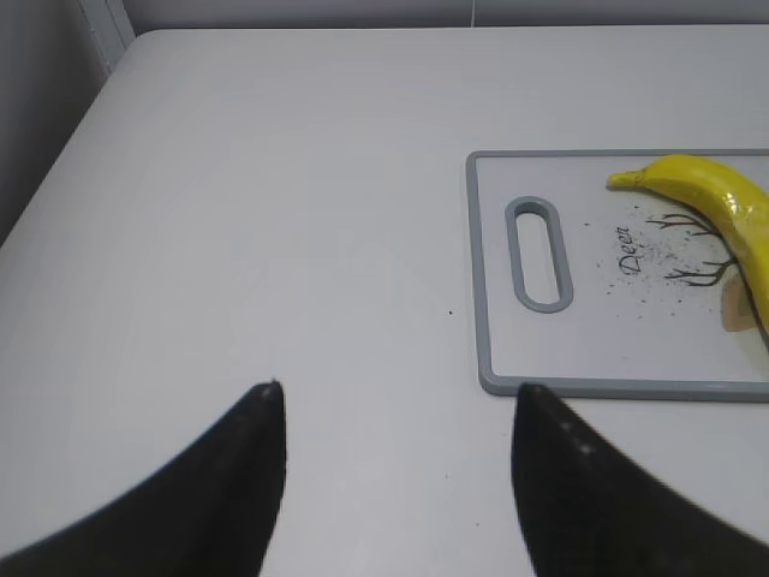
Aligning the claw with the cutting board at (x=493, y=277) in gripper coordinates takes 2.8 inches to the right and 3.1 inches down.
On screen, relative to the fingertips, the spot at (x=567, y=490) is lower.
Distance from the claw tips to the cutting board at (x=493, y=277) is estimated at 12.3 inches.
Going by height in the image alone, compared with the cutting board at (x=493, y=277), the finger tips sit lower.
